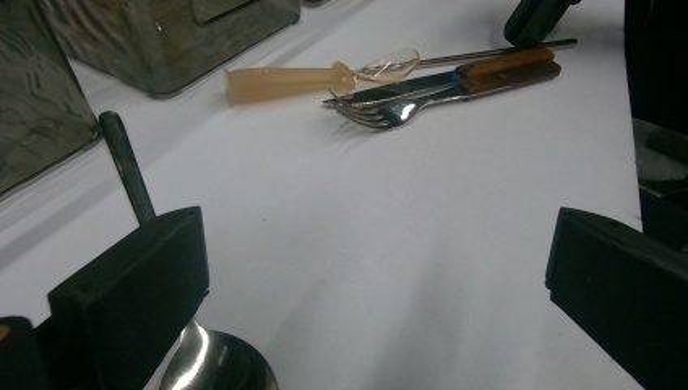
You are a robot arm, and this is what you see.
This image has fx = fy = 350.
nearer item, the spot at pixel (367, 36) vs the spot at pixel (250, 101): the spot at pixel (250, 101)
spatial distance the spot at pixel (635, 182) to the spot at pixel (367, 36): 8.3 inches
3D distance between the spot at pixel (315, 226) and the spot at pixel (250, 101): 3.8 inches
